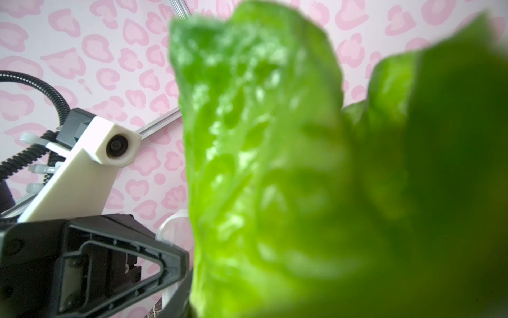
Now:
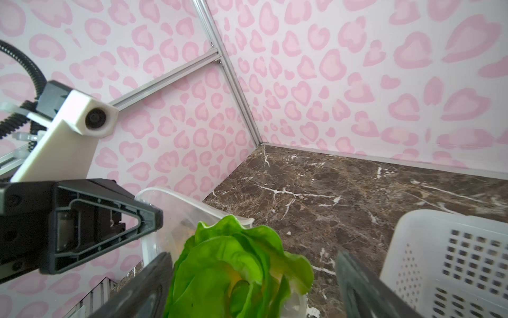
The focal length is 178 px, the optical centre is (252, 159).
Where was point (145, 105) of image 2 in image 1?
[152, 142]
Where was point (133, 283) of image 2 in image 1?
on the gripper
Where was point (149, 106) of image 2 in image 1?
[156, 143]
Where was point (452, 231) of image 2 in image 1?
out of view
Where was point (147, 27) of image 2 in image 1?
[153, 71]
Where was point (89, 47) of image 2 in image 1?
[100, 93]
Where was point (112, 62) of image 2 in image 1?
[120, 104]
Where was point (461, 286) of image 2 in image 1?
out of view
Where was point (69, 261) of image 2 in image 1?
moved
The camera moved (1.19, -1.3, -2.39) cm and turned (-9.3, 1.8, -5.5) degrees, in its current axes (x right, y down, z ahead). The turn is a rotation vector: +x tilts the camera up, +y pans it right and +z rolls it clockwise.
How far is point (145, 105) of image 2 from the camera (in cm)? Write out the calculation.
Match in image 1: (152, 142)
Lens distortion: small
Without the rotation = (152, 142) rotated by (9.3, -1.8, 5.5) degrees = (145, 101)
Shift in y = 101 - 105 = -4 px, too small to triangulate
Depth ≈ 58.0 cm
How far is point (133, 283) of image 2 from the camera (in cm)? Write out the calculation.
Match in image 1: it moves with the camera, so can't triangulate
Depth ≈ 7.3 cm
